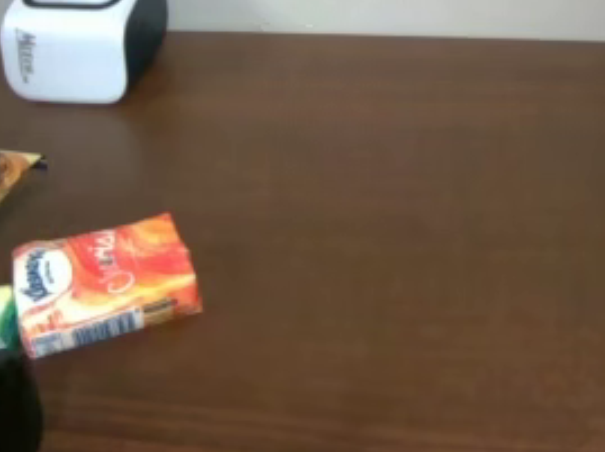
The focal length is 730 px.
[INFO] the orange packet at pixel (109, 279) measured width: 5 centimetres
